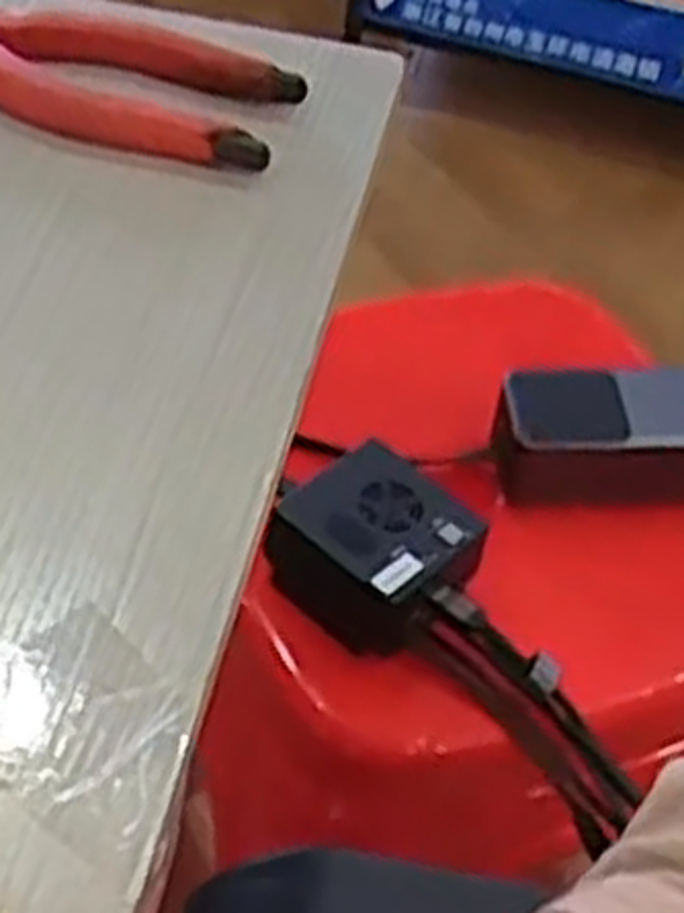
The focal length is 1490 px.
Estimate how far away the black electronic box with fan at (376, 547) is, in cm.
67.7
